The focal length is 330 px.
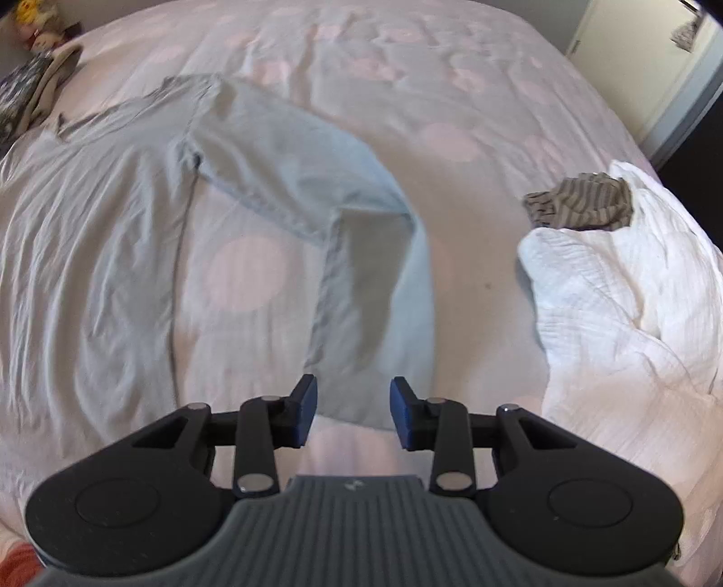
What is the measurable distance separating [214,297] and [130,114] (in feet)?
1.16

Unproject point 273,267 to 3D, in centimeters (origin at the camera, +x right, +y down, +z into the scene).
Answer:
(-6.8, -3.4, 28.0)

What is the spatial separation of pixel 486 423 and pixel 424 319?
19.0 cm

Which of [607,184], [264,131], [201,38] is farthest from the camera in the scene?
[201,38]

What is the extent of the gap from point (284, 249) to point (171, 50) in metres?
0.54

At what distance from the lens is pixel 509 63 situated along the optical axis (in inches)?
18.99

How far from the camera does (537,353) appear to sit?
0.891 feet

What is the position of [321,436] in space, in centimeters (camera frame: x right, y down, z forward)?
(-2.4, 9.3, 23.3)

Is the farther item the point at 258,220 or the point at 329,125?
the point at 329,125

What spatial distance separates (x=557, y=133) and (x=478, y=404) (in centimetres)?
42.7

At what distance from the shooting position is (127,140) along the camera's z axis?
0.33 meters

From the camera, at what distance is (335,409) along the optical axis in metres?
0.24

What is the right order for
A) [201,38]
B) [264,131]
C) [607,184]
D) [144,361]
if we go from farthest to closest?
[201,38]
[264,131]
[607,184]
[144,361]

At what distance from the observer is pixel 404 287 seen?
283 millimetres

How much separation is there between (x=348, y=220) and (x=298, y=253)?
51 millimetres

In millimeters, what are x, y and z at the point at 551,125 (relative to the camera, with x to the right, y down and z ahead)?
(303, -283, 408)

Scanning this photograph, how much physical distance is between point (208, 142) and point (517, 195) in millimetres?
355

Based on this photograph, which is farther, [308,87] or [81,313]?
[308,87]

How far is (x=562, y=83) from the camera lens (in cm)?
48.9

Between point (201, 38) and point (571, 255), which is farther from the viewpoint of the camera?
point (201, 38)

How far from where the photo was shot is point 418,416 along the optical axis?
3.73 inches

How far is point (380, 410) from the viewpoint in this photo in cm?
24.4

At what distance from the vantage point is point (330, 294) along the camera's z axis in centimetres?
27.4
